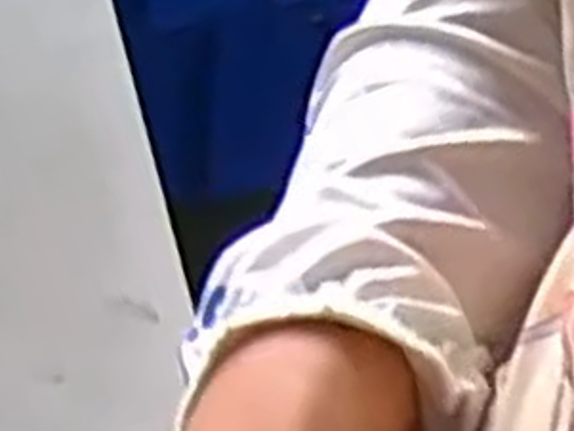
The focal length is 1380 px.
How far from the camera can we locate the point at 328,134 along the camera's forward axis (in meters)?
0.309

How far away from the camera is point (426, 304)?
0.262 metres

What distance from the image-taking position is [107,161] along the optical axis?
453mm

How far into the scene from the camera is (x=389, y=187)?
0.286 m

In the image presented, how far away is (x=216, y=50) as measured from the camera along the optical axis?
3.739 feet

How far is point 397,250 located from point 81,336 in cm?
16.9

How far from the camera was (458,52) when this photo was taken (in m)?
0.323

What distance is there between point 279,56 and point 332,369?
3.096 feet

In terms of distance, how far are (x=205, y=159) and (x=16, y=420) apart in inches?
32.65

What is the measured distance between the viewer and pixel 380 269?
0.264m

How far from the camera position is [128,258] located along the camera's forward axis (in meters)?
0.429

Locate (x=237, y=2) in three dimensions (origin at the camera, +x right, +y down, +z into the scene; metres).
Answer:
(-0.040, -0.171, 1.117)

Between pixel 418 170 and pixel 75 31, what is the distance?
0.746 ft

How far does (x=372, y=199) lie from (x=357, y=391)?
0.054m

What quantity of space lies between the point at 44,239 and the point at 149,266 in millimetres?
37

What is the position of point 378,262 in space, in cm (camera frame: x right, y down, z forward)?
(1.7, 0.9, 26.6)

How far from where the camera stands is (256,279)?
0.266 m

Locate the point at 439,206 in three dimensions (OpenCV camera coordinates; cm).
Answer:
(3.1, -0.2, 28.5)
